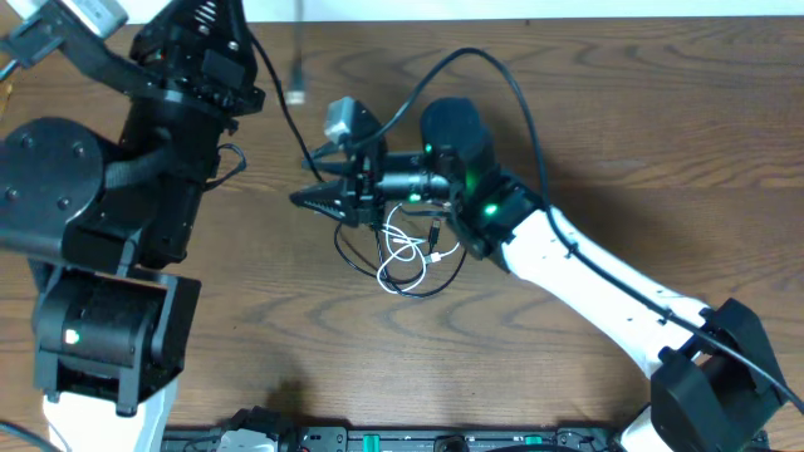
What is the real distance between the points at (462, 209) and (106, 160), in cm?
37.0
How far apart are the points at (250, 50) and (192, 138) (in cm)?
7.8
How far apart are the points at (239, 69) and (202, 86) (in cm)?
3.9
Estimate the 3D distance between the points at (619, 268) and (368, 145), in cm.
28.4
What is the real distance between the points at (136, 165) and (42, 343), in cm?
12.5
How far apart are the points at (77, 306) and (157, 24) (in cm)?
18.7
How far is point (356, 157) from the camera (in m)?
0.609
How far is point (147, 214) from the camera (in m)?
0.319
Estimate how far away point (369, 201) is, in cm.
58.7
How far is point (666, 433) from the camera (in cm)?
48.0
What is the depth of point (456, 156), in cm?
52.9
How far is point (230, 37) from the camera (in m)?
0.400
